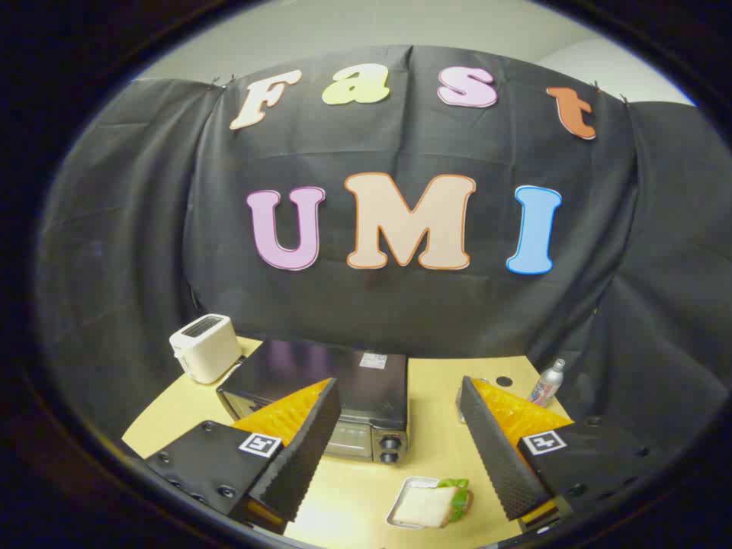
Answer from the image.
Find the real distance, not the image one, between the dark toaster oven at pixel <366, 392> and the spot at pixel <547, 383>. Report lengths in cm.
=> Roughly 41 cm
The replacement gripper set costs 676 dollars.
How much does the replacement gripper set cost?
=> The replacement gripper set costs 676 dollars.
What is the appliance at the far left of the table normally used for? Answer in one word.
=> Toasting
From this vantage point, how far off is the spot at pixel <547, 383> in cm?
=> Roughly 40 cm
Need the closer of the surface at <550, 141> and the dark toaster oven at pixel <366, 392> to the camera.
=> The dark toaster oven at pixel <366, 392>
More than 31 cm between the camera and the surface at <445, 250>?
=> Yes
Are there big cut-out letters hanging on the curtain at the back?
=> Yes, large letters are fixed to the curtain.
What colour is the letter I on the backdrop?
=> Light blue
